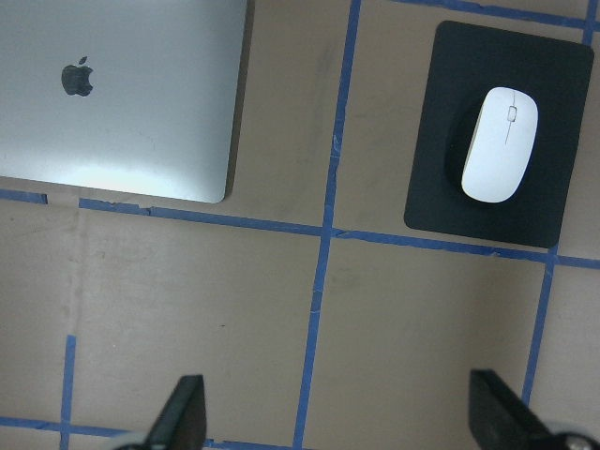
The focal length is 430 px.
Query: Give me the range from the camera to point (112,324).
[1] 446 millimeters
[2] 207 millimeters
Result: 1
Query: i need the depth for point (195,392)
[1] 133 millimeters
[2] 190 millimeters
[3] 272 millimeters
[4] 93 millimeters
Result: 1
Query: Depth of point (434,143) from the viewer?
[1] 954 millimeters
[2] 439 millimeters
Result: 2
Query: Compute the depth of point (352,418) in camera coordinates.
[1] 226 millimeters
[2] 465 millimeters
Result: 2
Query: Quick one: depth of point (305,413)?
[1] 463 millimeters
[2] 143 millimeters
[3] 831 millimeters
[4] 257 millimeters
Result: 1
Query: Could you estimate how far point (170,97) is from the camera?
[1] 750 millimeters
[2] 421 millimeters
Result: 2
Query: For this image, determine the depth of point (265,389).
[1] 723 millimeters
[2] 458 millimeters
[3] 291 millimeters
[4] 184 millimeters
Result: 2
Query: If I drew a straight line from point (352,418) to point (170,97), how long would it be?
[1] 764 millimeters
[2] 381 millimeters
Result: 2
